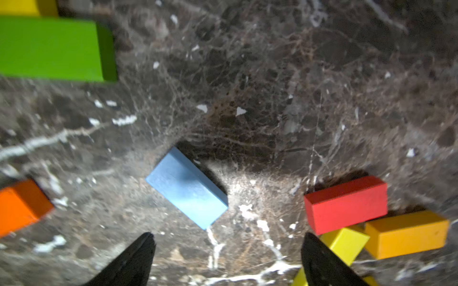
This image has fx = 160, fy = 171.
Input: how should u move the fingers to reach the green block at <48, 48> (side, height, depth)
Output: Left 0.104 m, up 0.094 m, forward 0.043 m
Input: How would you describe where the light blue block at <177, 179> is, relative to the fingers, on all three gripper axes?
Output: Left 0.037 m, up 0.015 m, forward 0.032 m
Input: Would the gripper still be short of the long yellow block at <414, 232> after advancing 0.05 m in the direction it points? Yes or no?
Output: No
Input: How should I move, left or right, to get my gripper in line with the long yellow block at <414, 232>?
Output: Right
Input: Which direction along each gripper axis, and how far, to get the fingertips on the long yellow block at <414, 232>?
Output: Right 0.165 m, down 0.039 m, forward 0.033 m
